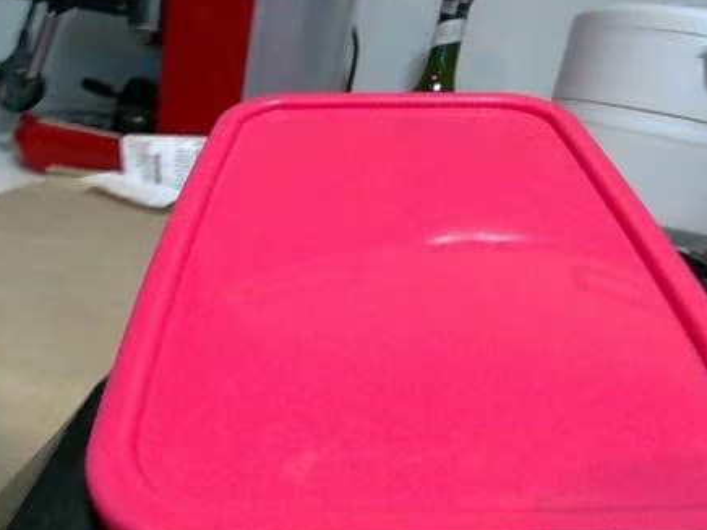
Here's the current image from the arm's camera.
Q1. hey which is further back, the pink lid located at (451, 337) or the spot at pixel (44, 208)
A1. The spot at pixel (44, 208) is further.

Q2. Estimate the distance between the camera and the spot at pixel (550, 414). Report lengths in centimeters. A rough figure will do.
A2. That's 6 cm.

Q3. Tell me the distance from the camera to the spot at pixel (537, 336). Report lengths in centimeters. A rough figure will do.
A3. The depth is 7 cm.

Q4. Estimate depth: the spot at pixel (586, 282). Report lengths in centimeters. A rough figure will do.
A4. Roughly 7 cm from the viewpoint.

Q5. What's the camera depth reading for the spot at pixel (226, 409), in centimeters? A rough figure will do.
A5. 6 cm or so.

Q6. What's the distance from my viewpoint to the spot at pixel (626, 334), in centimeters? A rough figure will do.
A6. The camera is 7 cm from the spot at pixel (626, 334).

